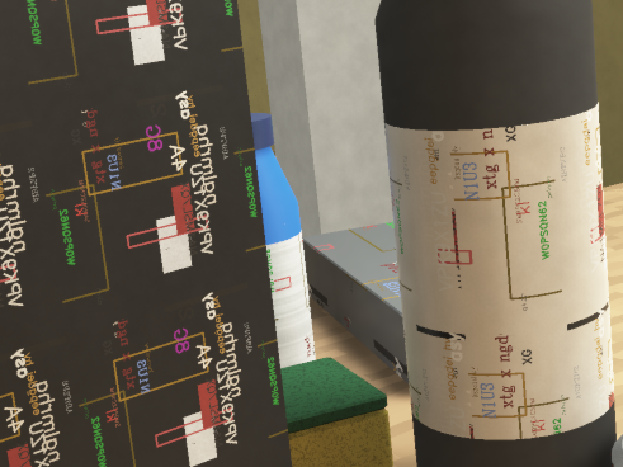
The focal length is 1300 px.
how far between the point at <382, 245> and the point at <369, 151>
Answer in millimeters. Digits only. 2102
I need to know: is the point at <462, 154> over 900 mm from the camera? True or false? False.
Tell me how far into the scene the point at <546, 404> sits, measured from the camera. Answer in millimeters. Digits only. 449
In terms of distance from the camera, does the point at <435, 452> exceed the point at <382, 245>? True or false? False.
Depth estimate for the point at <369, 151>, please. Answer in millimeters. Digits only. 2839
How far is the point at <499, 321> from me, looking through this camera (millimeters)? Digits only. 442
